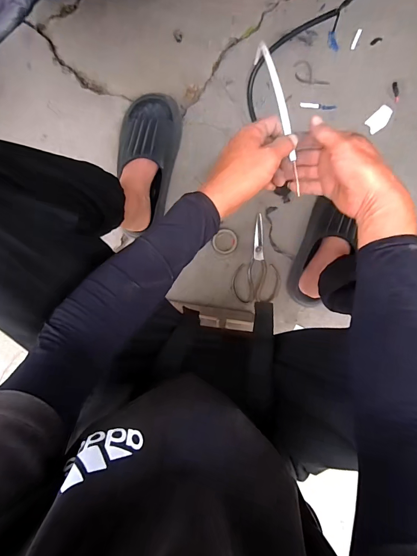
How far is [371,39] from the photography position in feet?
2.22

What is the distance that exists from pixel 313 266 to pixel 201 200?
0.42m

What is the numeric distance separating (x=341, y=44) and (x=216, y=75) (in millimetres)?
262

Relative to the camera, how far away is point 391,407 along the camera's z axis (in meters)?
0.30

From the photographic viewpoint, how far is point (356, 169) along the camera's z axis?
14.44 inches

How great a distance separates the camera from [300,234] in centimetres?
73.6

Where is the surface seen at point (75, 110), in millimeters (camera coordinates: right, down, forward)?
(-290, -362, 695)

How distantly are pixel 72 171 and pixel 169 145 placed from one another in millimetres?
278

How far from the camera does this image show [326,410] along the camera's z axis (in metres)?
0.47

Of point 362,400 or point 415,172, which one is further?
point 415,172

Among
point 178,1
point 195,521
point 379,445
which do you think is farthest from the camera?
point 178,1

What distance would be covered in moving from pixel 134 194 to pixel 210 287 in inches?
10.65

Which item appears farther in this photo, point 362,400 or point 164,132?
point 164,132

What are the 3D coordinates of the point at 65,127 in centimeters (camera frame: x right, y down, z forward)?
(-31.6, -33.0, 70.1)

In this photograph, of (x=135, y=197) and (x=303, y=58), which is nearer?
(x=135, y=197)

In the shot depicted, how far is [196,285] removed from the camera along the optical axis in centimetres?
74.1

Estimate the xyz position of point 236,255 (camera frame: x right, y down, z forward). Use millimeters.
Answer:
(62, -49, 738)

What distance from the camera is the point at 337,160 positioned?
37.6 cm

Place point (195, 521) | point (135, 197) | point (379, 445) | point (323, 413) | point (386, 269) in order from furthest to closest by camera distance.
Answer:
point (135, 197)
point (323, 413)
point (386, 269)
point (379, 445)
point (195, 521)

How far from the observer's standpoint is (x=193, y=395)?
0.33 m

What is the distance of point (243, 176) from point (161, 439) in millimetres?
282

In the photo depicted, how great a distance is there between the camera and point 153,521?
211 mm

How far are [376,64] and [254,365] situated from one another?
682mm
